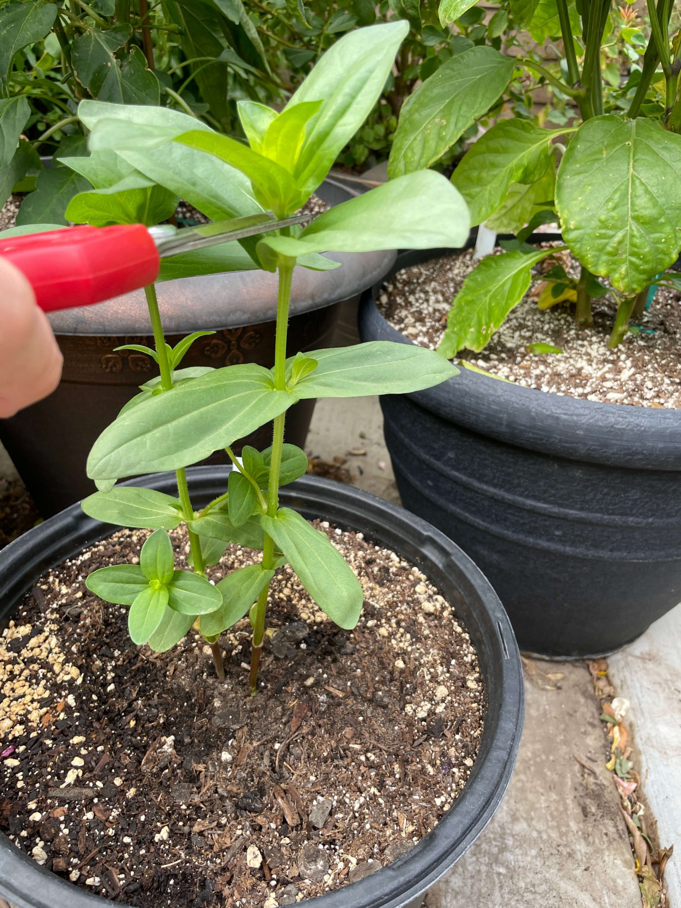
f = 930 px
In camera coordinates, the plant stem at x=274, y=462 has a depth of 17 inches.
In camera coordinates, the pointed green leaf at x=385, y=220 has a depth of 13 inches.
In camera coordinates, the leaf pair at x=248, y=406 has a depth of 16 inches.
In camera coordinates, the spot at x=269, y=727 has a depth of 22 inches.
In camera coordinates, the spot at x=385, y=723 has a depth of 22 inches.
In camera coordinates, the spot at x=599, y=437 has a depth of 24 inches.
